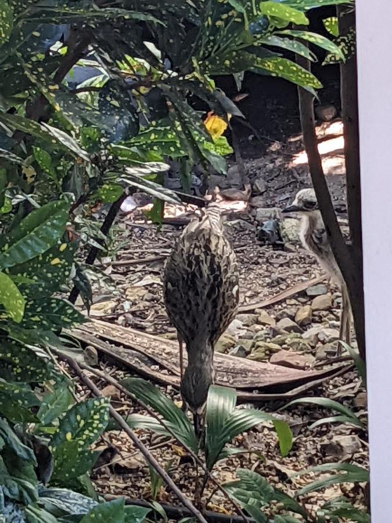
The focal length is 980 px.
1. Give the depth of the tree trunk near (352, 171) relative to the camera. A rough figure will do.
roughly 174 cm
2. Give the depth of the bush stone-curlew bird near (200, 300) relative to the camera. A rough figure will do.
roughly 188 cm
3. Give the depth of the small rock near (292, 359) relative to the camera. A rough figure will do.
roughly 186 cm
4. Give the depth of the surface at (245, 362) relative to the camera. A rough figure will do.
roughly 188 cm
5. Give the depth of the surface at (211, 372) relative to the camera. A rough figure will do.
roughly 187 cm
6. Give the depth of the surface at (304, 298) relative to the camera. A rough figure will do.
roughly 184 cm
